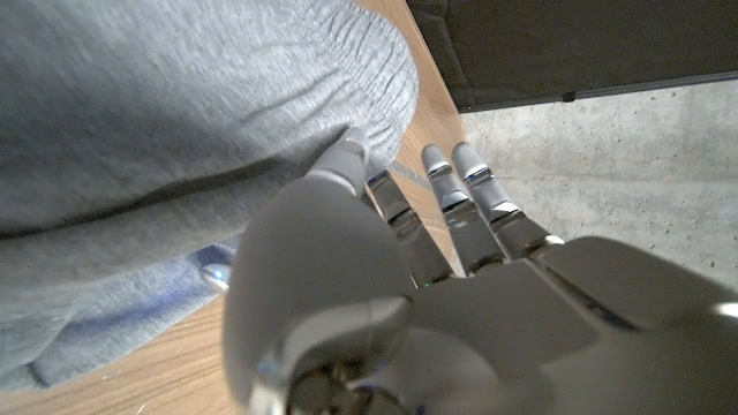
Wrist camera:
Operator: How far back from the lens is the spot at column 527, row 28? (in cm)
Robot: 47.1 centimeters
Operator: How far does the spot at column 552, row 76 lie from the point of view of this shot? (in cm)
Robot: 58.2 centimeters
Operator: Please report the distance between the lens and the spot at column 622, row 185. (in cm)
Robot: 65.6 centimeters
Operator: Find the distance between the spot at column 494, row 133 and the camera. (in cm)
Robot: 82.3 centimeters
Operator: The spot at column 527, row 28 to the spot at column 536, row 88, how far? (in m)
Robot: 0.195 meters
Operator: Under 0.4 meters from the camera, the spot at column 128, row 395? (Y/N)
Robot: Y
